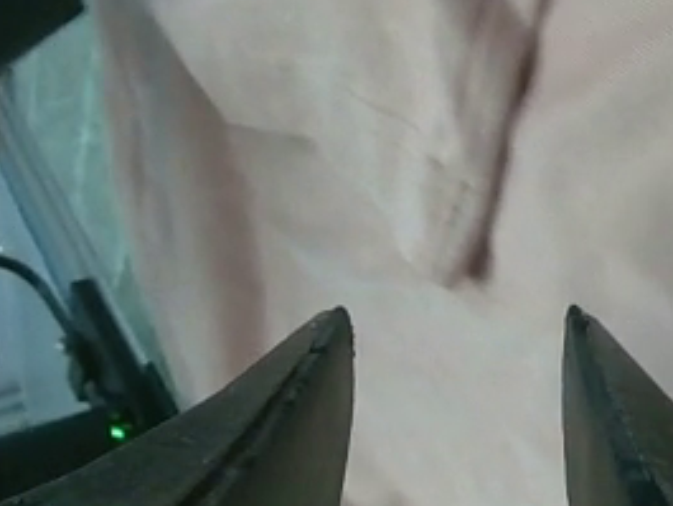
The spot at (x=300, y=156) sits 26.4 centimeters from the camera.
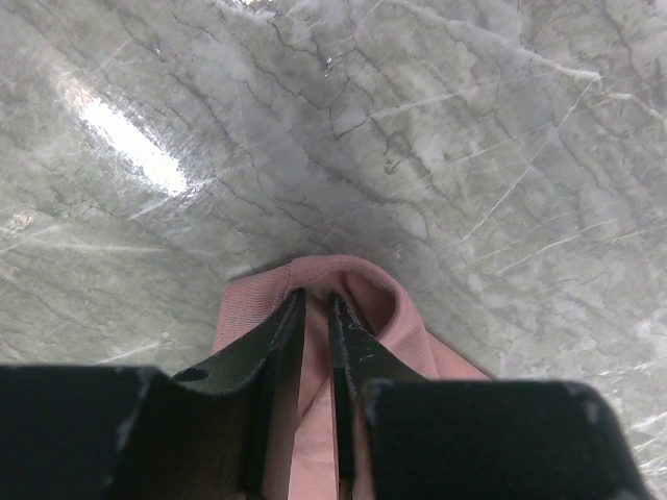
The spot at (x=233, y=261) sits 14.4 centimeters from the camera.
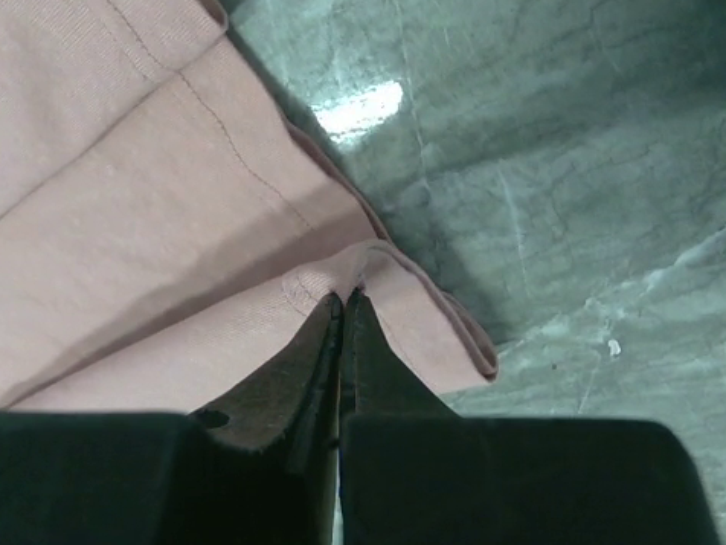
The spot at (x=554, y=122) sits 14.5 centimeters from the camera.
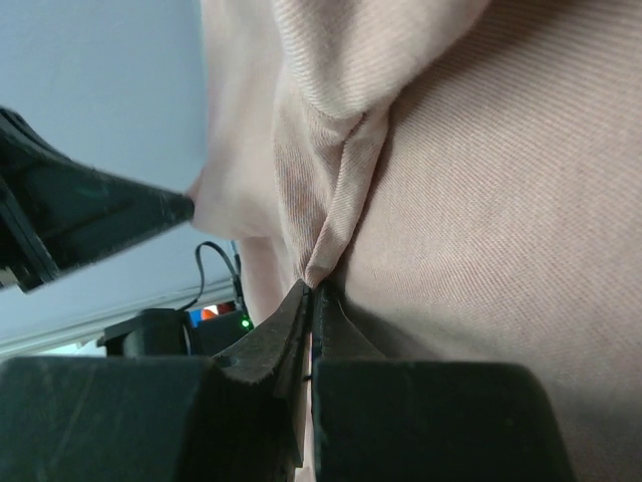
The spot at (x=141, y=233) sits 23.5 centimeters from the camera.
